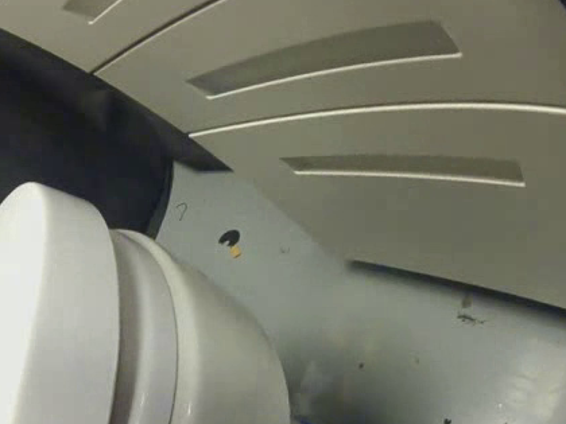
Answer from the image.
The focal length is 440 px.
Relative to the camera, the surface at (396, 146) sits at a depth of 10.9 inches.
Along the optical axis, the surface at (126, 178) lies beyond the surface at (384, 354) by 21.4 inches.
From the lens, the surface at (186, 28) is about 9.5 inches away.
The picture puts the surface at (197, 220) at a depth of 33.5 inches.
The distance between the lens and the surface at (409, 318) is 19.6 inches.
